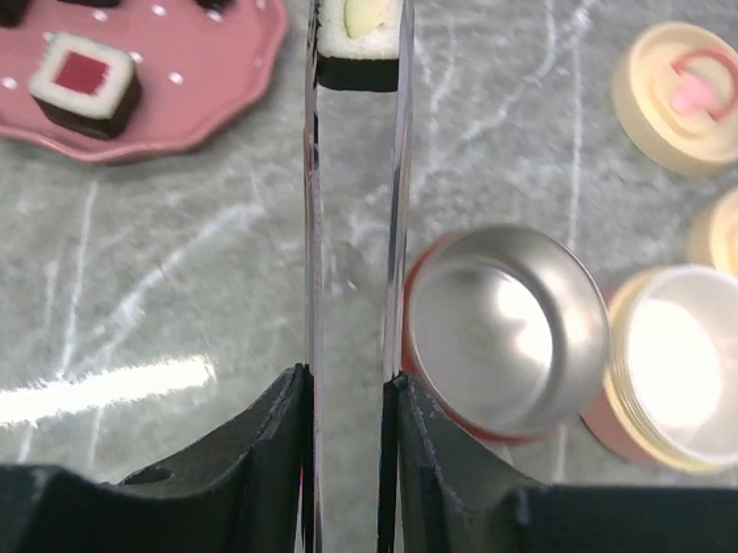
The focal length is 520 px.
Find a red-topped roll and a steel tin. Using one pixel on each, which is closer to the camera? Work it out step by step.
Red-topped roll: pixel (83, 82), depth ~ 25.8 cm
Steel tin: pixel (510, 330), depth ~ 30.8 cm
Comparison: 25.8 < 30.8
Closer: red-topped roll
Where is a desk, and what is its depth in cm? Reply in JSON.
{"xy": [153, 291], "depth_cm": 27.7}
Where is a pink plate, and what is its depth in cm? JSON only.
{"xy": [206, 93], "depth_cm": 29.7}
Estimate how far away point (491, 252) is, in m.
0.295
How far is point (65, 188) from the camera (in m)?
0.277
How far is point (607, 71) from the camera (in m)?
0.384
